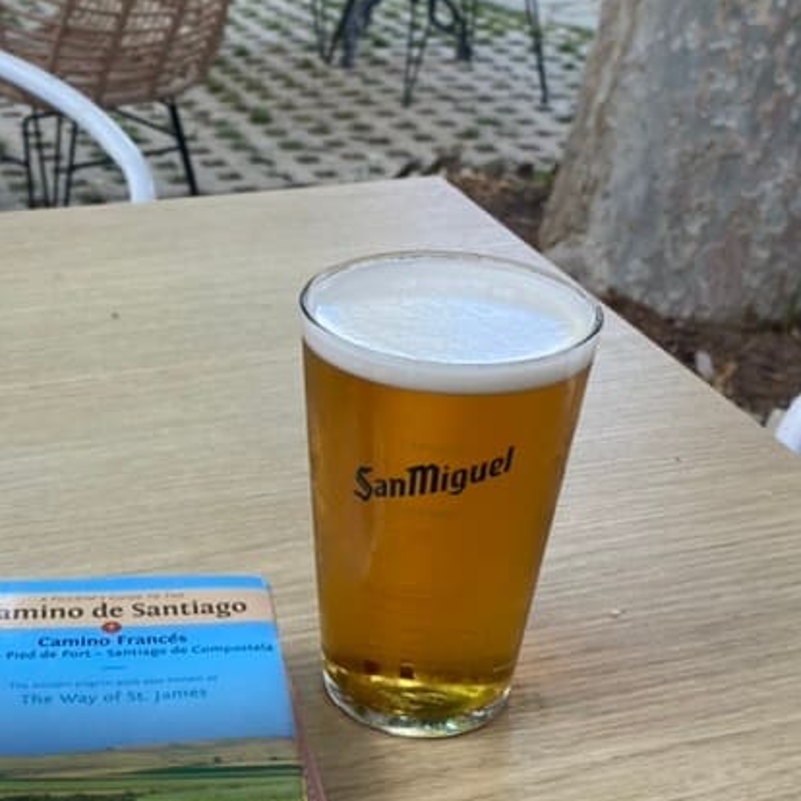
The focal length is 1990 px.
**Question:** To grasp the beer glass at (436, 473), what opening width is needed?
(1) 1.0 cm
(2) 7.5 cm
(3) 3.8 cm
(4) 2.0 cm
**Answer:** (2) 7.5 cm

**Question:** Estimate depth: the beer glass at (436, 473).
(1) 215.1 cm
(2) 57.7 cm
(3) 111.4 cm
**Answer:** (2) 57.7 cm

